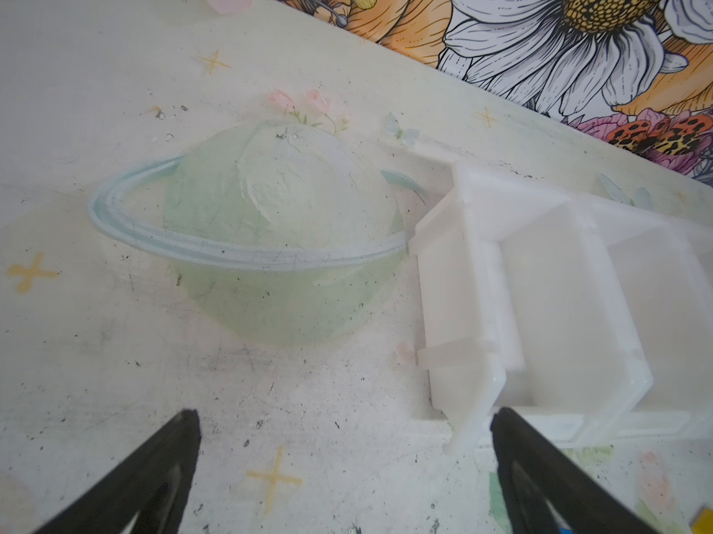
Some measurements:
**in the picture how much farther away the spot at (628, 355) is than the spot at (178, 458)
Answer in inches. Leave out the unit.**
4.8

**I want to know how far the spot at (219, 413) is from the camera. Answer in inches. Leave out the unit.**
7.0

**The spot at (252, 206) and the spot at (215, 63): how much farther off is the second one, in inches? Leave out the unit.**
1.5

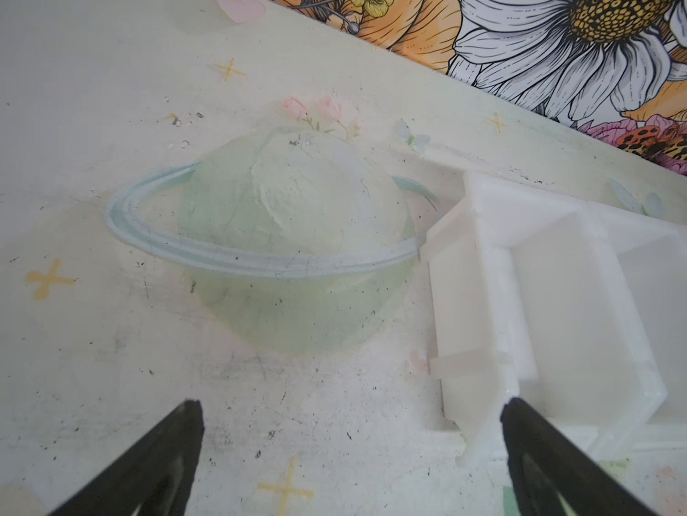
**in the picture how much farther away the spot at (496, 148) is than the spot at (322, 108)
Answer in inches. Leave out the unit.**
2.4

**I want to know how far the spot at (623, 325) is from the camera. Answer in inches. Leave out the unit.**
8.3

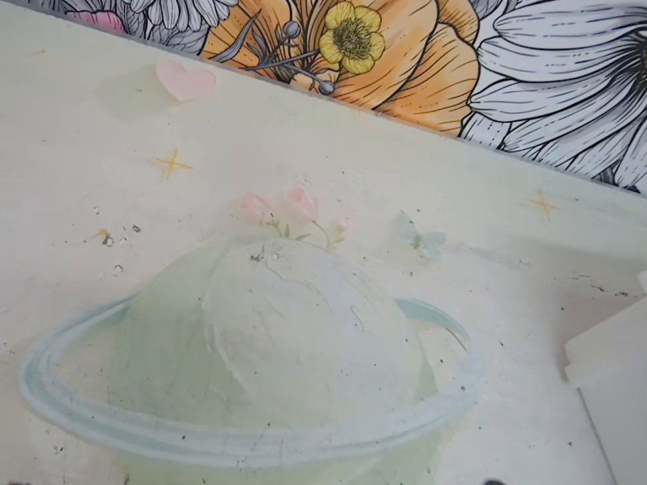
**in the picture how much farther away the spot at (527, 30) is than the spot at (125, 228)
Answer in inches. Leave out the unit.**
5.4

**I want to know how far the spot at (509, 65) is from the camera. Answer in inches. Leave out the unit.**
16.9

